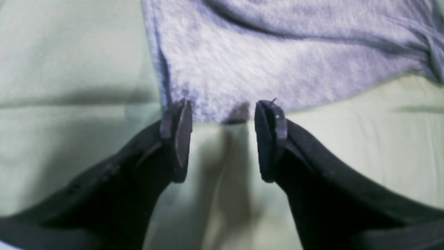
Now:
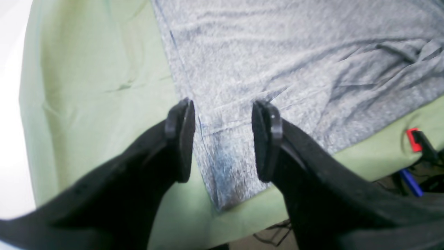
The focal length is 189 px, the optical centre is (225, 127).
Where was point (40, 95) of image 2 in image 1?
out of view
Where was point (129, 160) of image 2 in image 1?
on the gripper
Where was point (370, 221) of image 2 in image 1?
on the gripper
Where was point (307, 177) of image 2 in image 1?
on the gripper
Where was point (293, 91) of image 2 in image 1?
hidden
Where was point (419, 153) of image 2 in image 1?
out of view
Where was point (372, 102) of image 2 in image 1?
hidden
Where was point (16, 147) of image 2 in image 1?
out of view
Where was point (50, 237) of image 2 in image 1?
on the gripper
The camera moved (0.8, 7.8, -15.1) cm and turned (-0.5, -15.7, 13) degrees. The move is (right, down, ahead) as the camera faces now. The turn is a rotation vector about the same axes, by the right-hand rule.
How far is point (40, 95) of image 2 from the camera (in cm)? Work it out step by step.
Same point in image 1: out of view, so can't triangulate
Depth by eye ≈ 24.3 cm
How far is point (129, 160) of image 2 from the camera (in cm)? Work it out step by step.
Same point in image 1: it moves with the camera, so can't triangulate
Depth by eye ≈ 6.7 cm
